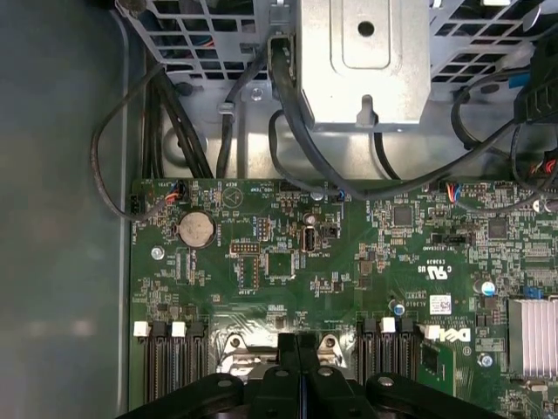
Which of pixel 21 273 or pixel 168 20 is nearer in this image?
pixel 21 273

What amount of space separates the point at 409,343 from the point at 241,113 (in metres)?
0.173

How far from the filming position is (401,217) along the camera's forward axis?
20.7 centimetres

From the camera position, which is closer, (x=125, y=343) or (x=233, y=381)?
(x=233, y=381)

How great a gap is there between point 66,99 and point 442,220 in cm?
20.6

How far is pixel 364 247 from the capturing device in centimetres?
20.6

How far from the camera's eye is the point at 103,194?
0.551ft

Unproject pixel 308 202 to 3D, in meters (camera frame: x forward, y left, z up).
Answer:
(0.206, -0.019, 0.006)

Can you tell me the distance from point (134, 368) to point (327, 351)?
0.368ft

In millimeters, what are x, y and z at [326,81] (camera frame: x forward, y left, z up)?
(126, -18, 48)

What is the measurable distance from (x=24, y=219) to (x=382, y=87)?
0.450ft

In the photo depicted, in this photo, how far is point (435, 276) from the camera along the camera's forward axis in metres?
0.206

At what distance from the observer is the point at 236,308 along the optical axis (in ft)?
0.667

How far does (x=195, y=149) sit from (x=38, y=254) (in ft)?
0.361

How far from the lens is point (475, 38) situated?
0.166 metres

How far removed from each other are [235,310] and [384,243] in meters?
0.097

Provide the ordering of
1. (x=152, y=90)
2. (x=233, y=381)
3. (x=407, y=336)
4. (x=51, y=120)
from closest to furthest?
(x=233, y=381), (x=51, y=120), (x=407, y=336), (x=152, y=90)

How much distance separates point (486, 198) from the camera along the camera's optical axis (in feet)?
0.683

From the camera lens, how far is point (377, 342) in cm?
20.1

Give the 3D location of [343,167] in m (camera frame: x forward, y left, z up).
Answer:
(0.221, -0.042, 0.029)

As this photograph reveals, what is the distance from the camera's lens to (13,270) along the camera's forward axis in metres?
0.117

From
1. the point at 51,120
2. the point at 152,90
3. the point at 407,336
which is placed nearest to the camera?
the point at 51,120

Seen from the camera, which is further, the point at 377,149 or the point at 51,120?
the point at 377,149
